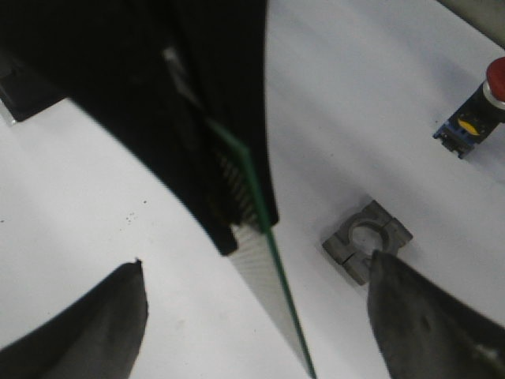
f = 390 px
In this image, is the grey clamp block less than 0.3 m from the tips of the fingers?
(1) Yes (2) No
1

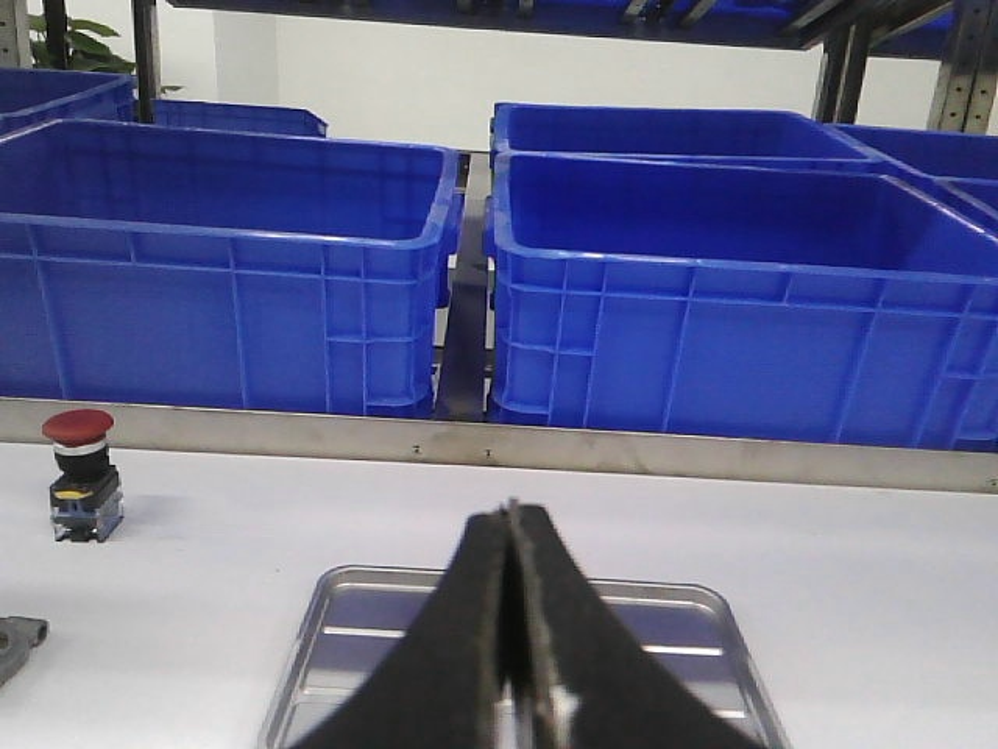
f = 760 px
In this image, is the tray at <362, 607> less than 0.4 m from the tips of the fingers?
(1) Yes (2) No
1

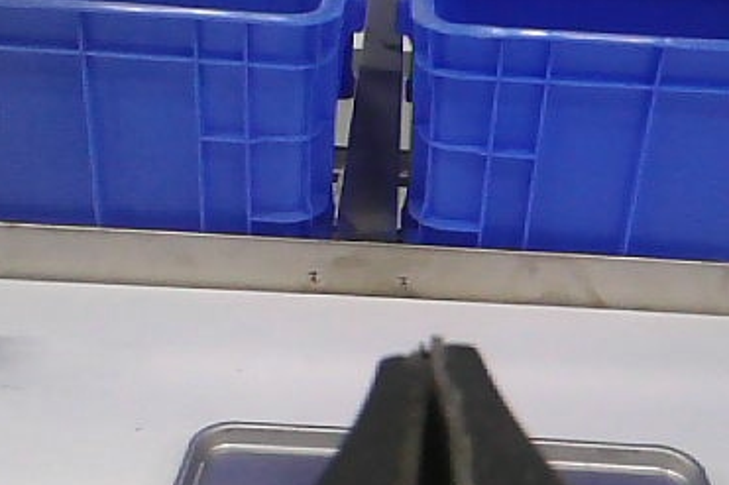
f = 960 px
In this image, is the tray at <246, 476> less than 0.2 m from the tips of the fingers?
(1) Yes (2) No
2

